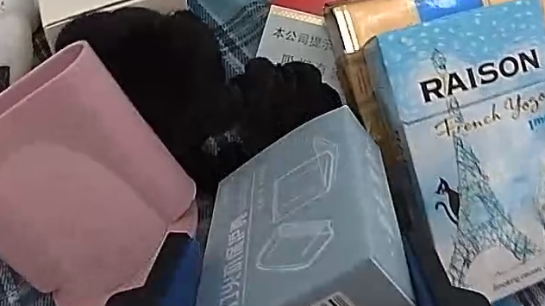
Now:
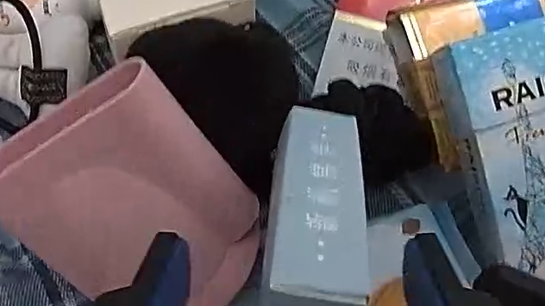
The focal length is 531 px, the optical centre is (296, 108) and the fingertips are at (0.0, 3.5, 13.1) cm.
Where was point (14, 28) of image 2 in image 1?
out of view
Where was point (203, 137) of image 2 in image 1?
[140, 117]
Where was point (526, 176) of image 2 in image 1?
[458, 169]
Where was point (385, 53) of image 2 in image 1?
[321, 48]
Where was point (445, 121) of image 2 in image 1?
[377, 114]
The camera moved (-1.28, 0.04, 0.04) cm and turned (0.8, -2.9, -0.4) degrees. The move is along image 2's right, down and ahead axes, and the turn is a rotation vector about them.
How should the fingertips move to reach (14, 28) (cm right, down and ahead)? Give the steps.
Same point in image 1: out of view, so can't triangulate
Depth ≈ 18.3 cm
Right of the camera ≈ -10.9 cm
Down from the camera ≈ -3.1 cm
Offset = (right, down, depth) − fingertips = (-10.9, -3.1, 18.3) − (0.0, 3.5, 13.1) = (-10.9, -6.6, 5.2) cm
Between the fingers? no
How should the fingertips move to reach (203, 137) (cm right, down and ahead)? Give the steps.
Same point in image 1: (140, 117)
Lens distortion: too large to triangulate
Depth ≈ 13.3 cm
Right of the camera = (x − centre x) × depth ÷ focal length = (203 − 296) × 13.3 ÷ 531 = -2.3 cm
Down from the camera = (y − centre y) × depth ÷ focal length = (137 − 108) × 13.3 ÷ 531 = 0.7 cm
Offset = (right, down, depth) − fingertips = (-2.3, 0.7, 13.3) − (0.0, 3.5, 13.1) = (-2.3, -2.8, 0.2) cm
Between the fingers? no
